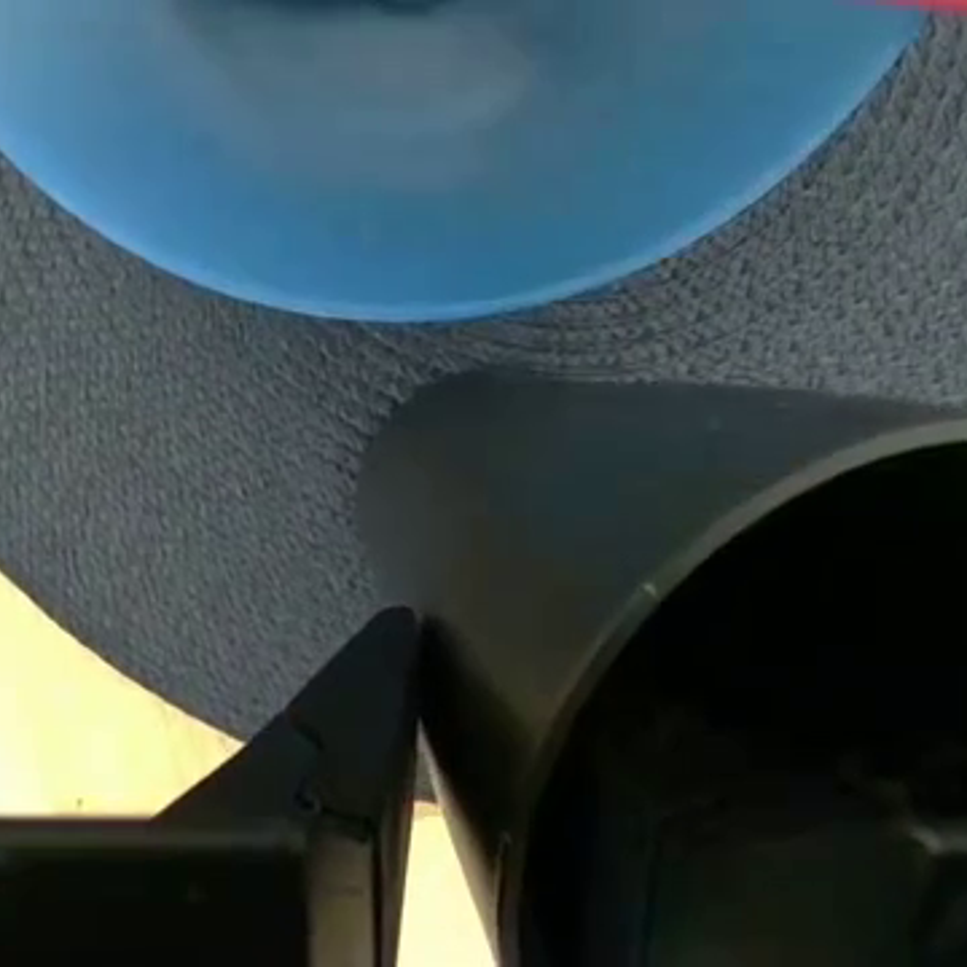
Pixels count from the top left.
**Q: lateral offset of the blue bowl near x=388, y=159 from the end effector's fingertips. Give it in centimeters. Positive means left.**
0.7

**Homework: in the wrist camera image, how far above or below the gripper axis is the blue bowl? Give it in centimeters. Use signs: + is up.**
5.6

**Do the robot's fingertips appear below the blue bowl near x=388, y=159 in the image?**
yes

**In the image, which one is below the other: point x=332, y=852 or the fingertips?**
point x=332, y=852

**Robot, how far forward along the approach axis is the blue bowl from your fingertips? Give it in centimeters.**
8.8

